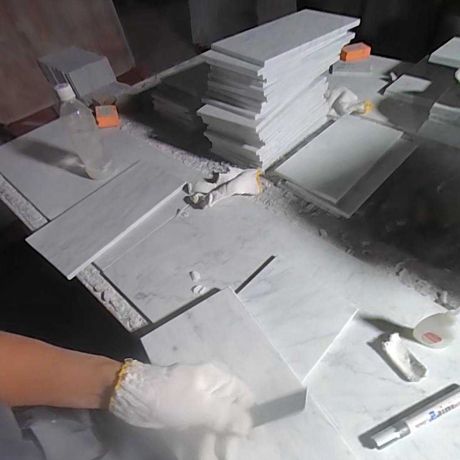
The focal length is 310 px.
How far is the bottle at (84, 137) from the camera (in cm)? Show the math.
Edges: (60, 83), (103, 179)
Physical size ≈ 23.3 cm
Size in pixels = √((103 - 60)² + (179 - 83)²) = 105 px
Distance from the camera = focal length · physical size / size in pixels = 310 · 23.3 / 105 = 68.8 cm
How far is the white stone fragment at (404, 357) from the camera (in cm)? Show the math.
Edges: (387, 338), (420, 380)
Physical size ≈ 7.1 cm
Size in pixels = √((420 - 387)² + (380 - 338)²) = 53 px
Distance from the camera = focal length · physical size / size in pixels = 310 · 7.1 / 53 = 41.5 cm
